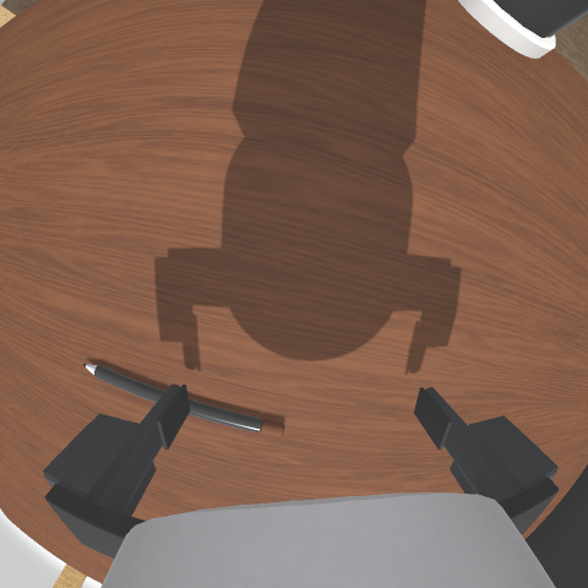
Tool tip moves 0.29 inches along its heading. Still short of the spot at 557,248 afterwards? Yes
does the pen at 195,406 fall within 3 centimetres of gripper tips No
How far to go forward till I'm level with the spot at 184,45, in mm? 20
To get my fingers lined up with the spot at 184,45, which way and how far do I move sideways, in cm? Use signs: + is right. -6.0
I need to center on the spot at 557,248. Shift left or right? right
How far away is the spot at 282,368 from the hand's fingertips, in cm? 2.2
